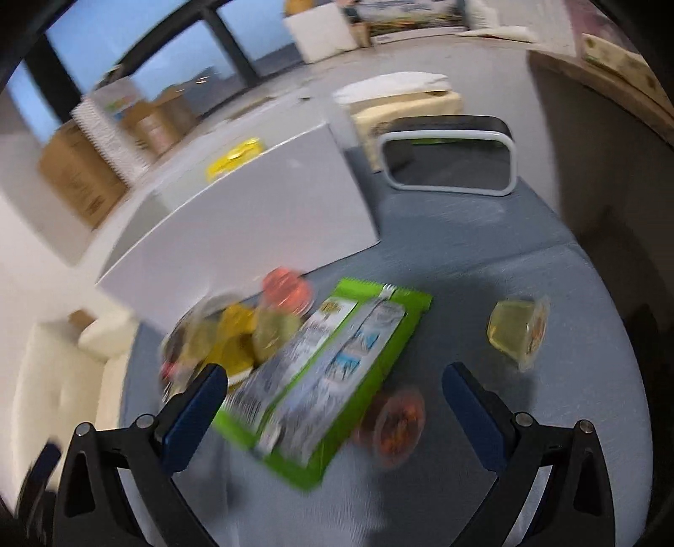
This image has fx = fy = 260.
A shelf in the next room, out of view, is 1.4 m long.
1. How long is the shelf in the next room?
The shelf in the next room is 1.4 m long.
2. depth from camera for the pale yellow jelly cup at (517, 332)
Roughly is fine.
approx. 113 mm
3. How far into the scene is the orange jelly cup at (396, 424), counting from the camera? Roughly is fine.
approx. 121 mm
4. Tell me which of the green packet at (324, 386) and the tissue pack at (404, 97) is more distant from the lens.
the tissue pack
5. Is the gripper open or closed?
The gripper is open.
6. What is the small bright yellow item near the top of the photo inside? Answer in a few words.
The large white box
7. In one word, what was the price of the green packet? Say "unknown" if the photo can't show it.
Unknown
